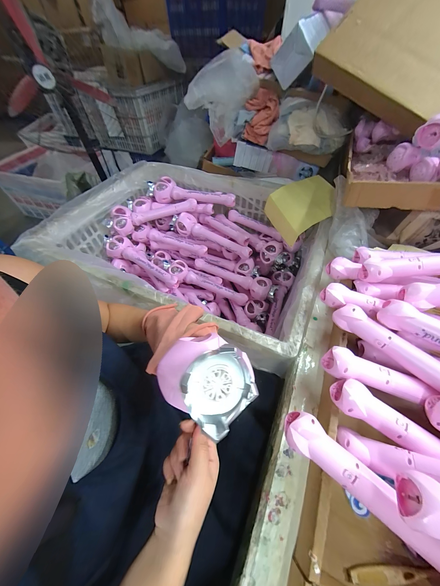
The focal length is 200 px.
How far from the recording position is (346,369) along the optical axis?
0.308m

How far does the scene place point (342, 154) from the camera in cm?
71.9

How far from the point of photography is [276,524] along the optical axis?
0.281m

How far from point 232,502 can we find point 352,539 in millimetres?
193

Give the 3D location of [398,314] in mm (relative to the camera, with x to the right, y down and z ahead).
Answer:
(281, 34, 320)

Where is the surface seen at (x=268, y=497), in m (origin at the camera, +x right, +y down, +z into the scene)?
(0.071, 0.299, 0.295)

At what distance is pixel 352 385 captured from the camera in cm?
29.0

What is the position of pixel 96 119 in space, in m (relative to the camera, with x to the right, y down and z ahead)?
(-0.960, -1.342, 1.570)

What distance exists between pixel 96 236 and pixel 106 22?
1367 mm

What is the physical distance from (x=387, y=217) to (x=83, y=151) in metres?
2.619

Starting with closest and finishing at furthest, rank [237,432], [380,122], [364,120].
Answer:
[237,432] < [380,122] < [364,120]

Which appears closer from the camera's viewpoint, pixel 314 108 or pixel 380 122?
pixel 380 122

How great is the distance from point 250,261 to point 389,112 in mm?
537

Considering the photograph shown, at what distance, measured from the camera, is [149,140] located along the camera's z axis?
5.261 feet

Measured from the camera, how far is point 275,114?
676mm

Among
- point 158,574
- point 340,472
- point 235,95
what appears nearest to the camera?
point 158,574

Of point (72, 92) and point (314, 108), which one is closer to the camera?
point (314, 108)

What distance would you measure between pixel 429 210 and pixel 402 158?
0.405 ft

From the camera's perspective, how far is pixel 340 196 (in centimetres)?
54.2

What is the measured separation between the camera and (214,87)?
664 mm

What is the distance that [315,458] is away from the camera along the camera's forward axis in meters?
0.252

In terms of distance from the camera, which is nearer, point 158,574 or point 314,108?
point 158,574

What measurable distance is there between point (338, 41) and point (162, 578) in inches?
37.50
